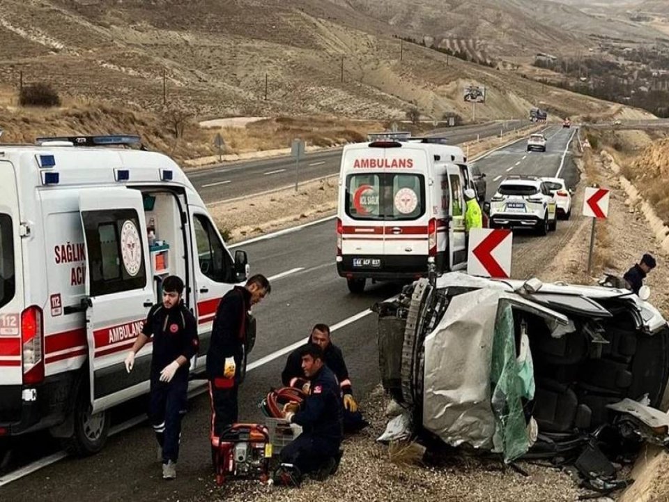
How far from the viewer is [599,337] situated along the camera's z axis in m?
8.18

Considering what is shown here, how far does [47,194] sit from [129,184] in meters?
1.30

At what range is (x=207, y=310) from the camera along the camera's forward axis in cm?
970

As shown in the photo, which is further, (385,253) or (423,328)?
(385,253)

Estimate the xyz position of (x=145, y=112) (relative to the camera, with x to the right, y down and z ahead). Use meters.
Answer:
(-13.19, -9.68, 64.85)

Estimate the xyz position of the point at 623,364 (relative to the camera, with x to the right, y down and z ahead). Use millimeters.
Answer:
(2707, 1068, 8632)

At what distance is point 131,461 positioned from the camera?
794cm

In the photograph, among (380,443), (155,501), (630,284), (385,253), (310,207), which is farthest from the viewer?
(310,207)

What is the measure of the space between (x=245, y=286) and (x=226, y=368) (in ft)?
2.37

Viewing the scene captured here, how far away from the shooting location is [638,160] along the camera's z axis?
168 ft

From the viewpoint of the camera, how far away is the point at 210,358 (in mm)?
7693

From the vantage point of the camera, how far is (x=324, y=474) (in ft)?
24.7

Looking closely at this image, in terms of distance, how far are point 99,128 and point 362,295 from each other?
121 ft

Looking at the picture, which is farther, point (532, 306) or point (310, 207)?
point (310, 207)

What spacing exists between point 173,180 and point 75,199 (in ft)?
5.69

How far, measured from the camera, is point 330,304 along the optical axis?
51.0 ft

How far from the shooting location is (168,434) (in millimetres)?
7431

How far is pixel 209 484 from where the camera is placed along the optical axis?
24.5 ft

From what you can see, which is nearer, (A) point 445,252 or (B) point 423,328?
(B) point 423,328

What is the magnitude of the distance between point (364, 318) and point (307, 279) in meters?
3.76

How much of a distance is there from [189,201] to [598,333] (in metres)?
4.22

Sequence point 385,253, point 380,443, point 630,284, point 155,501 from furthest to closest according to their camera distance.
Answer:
1. point 385,253
2. point 630,284
3. point 380,443
4. point 155,501

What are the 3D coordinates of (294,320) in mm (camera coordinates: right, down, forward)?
(-612, 1060, 14133)
